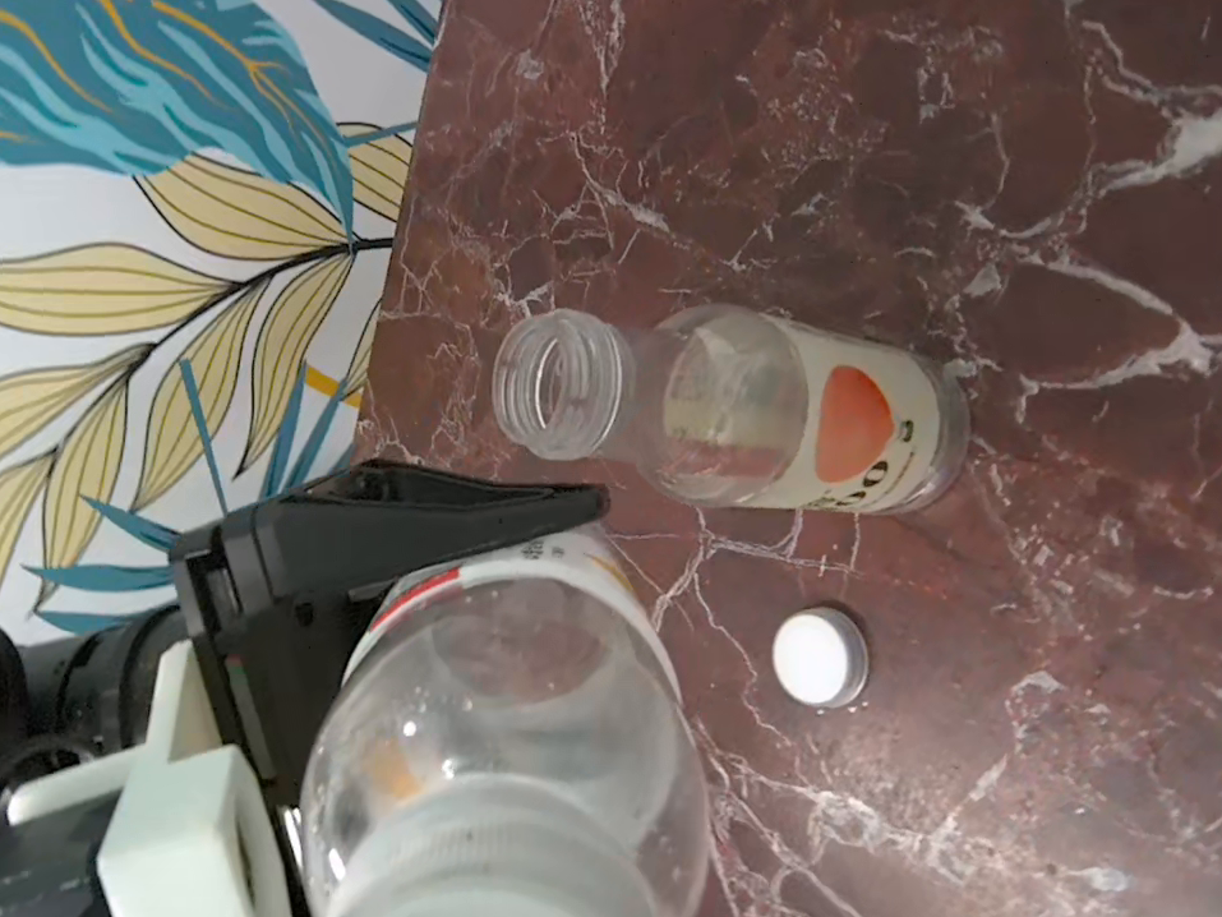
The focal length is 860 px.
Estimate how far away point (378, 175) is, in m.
0.767
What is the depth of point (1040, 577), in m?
0.320
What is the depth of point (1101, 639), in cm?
30.3
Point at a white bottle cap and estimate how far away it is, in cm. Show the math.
Position in the image: (815, 654)
Endpoints: (773, 657), (867, 657)
Size in pixels = 867 − 773 = 94 px
Actual size ≈ 4.0 cm
Depth = focal length × actual size / size in pixels = 860 × 4.0 / 94 = 36.6 cm
